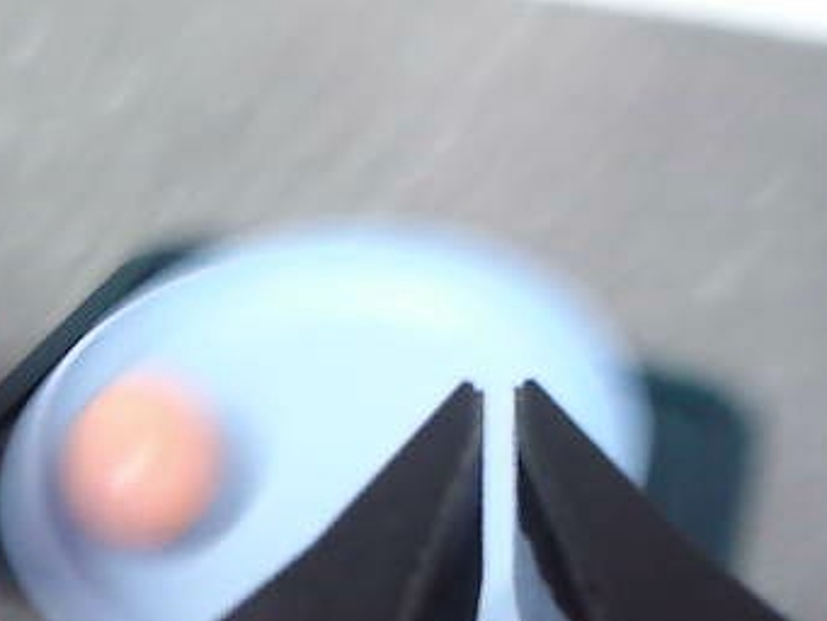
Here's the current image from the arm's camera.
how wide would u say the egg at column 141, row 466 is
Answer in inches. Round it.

2 in

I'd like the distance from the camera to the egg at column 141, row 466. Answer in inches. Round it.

13 in

